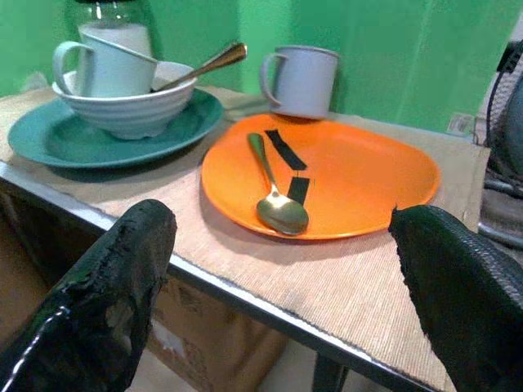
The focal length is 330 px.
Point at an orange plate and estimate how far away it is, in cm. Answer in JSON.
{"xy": [360, 175], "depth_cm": 31.6}
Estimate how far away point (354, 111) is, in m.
0.444
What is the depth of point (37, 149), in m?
0.325
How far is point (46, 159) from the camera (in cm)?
30.0
